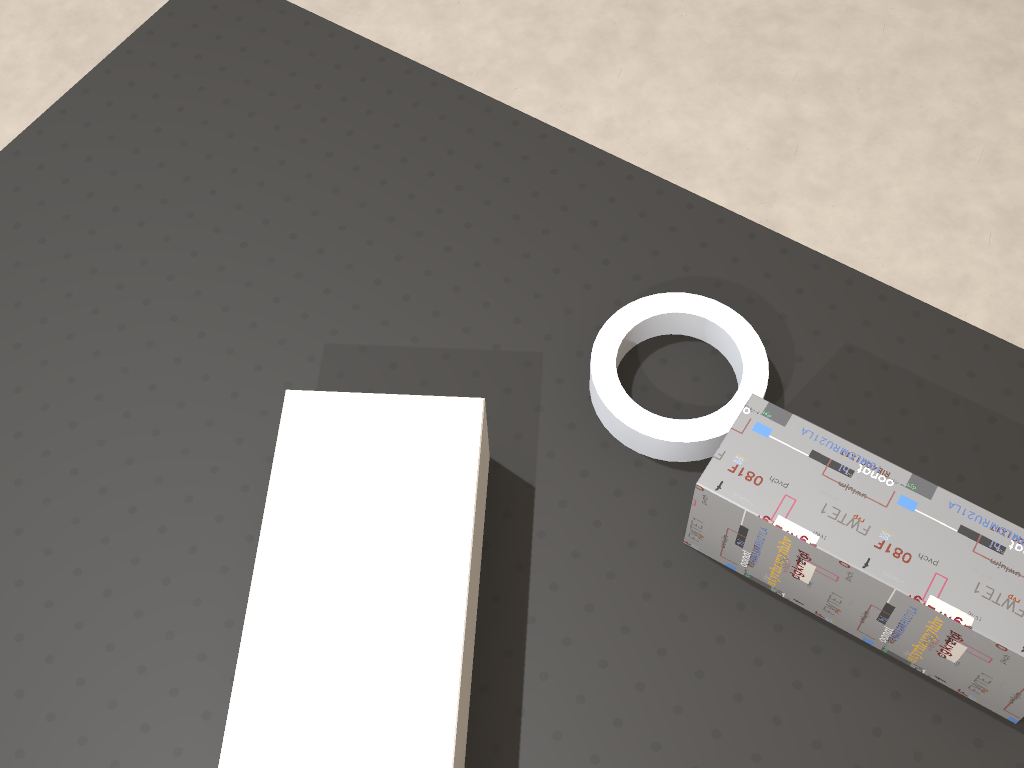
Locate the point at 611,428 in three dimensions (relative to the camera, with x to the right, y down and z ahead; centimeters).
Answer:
(6.0, 2.7, 77.9)

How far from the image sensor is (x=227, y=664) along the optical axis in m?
0.71

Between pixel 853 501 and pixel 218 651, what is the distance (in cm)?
35.3

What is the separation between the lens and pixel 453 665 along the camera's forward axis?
63.9 centimetres

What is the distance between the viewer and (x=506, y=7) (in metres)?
2.13

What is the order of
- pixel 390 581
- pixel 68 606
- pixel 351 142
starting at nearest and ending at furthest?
1. pixel 390 581
2. pixel 68 606
3. pixel 351 142

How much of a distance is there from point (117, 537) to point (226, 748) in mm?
185

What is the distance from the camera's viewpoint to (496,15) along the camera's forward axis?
212.2cm

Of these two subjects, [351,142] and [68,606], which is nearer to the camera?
[68,606]

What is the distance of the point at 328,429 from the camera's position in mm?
711

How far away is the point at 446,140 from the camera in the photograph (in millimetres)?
910

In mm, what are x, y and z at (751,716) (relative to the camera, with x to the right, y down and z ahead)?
(127, 177, 692)

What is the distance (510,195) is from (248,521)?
0.939 feet

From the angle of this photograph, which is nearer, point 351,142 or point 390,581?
point 390,581

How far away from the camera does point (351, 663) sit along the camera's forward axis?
0.64m

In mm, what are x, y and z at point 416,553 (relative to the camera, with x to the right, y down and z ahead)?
(-49, 87, 671)

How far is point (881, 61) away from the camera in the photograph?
6.721ft

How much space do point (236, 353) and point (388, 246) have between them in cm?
12.4

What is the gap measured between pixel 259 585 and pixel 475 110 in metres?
0.41

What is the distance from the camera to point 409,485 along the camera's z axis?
69.2 centimetres

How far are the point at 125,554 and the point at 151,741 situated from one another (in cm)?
11.3

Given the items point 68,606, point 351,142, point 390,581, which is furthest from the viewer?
point 351,142
